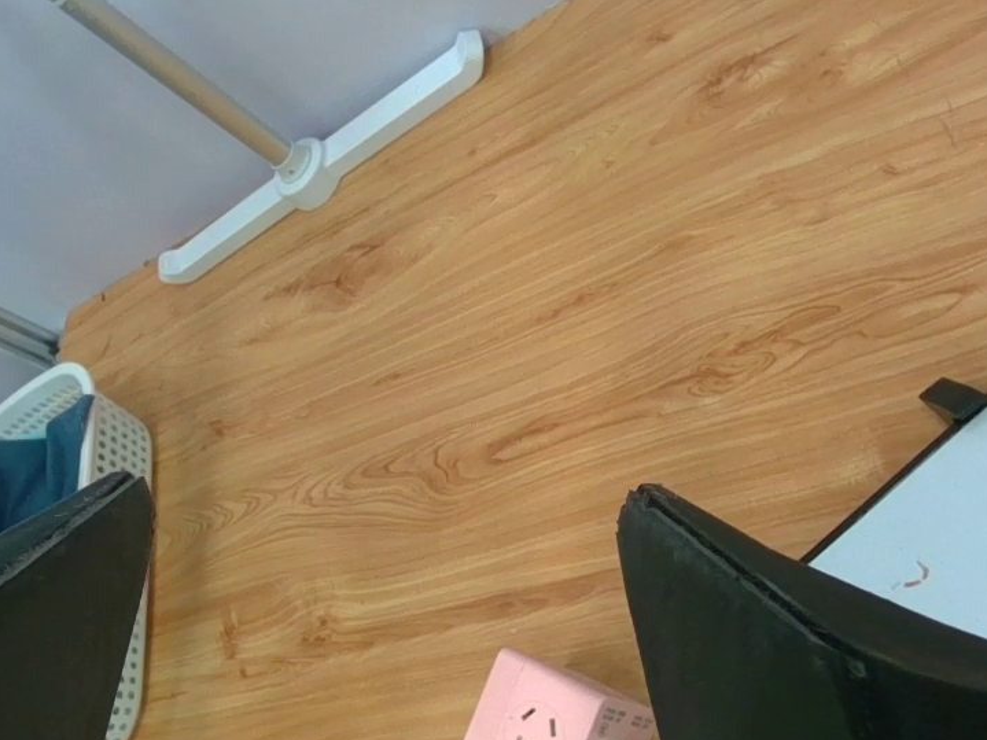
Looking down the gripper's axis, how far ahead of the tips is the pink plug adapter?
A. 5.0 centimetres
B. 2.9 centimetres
A.
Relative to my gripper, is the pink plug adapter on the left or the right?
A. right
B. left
A.
